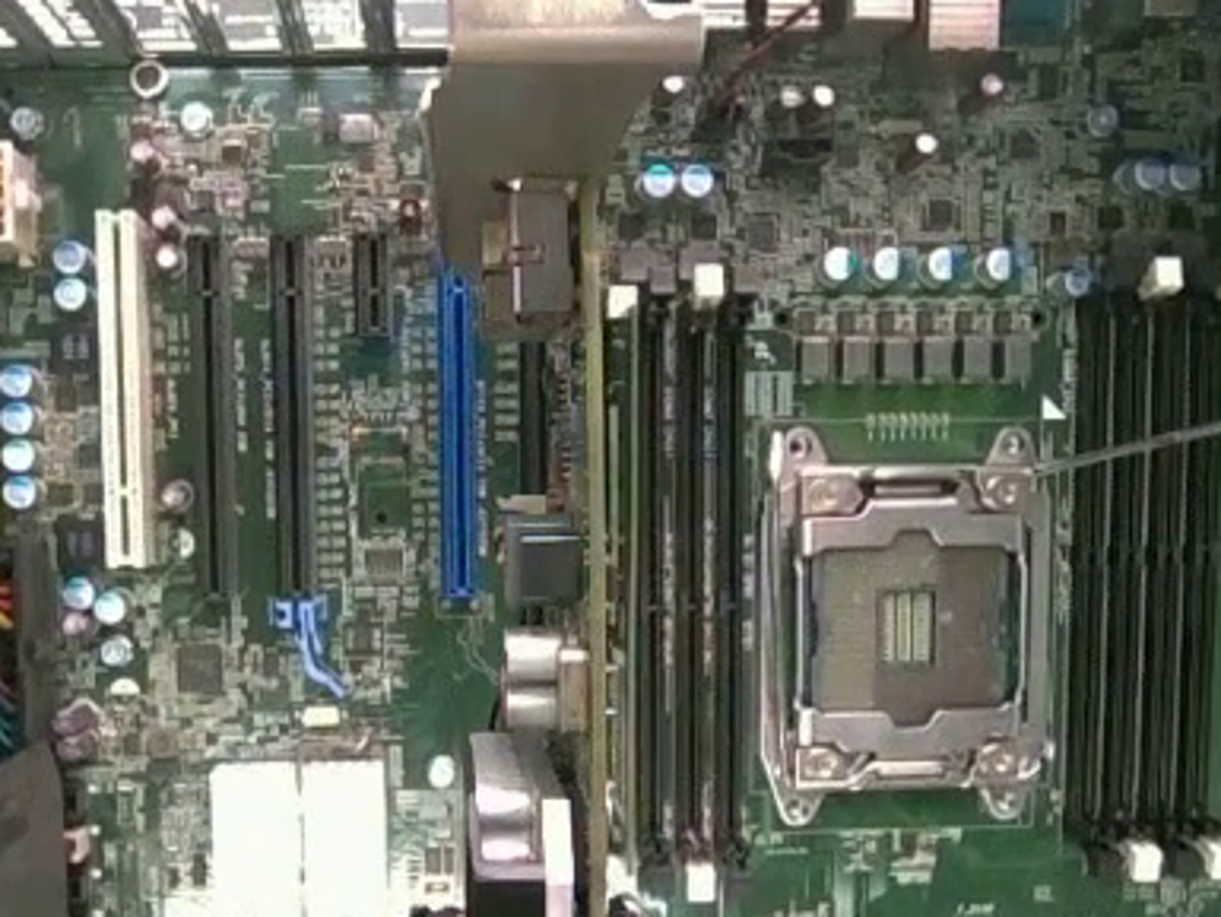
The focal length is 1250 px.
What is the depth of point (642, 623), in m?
0.320
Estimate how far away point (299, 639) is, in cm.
31.8
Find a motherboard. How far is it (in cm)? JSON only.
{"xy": [924, 680], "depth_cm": 32.3}
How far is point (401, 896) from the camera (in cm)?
32.4
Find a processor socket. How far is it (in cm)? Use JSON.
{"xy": [902, 572], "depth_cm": 32.1}
